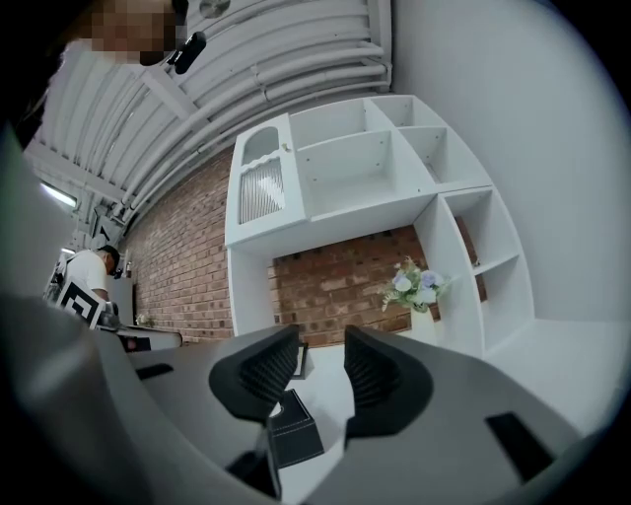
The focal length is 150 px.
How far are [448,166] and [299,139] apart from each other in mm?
750

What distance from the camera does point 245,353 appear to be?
0.198ft

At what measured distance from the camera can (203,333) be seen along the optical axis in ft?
2.43

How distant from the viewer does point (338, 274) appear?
2.177ft

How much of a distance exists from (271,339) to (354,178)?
0.76 metres

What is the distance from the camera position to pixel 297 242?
552 millimetres

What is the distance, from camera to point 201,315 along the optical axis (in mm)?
772

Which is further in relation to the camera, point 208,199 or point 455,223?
point 208,199

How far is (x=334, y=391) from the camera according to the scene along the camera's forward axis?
431 millimetres

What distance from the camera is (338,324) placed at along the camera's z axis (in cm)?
61.4

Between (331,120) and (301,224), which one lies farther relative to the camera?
(331,120)

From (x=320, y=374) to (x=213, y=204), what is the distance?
1.26 m

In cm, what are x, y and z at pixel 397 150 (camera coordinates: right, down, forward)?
(30.2, -39.5, 46.9)

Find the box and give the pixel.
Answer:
[293,429]

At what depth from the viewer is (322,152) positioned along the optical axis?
0.52m

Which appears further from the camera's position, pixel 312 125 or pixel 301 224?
pixel 312 125

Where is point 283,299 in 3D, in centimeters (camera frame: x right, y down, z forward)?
(-17.5, 22.6, 69.0)

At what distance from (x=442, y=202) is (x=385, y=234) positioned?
31.5cm
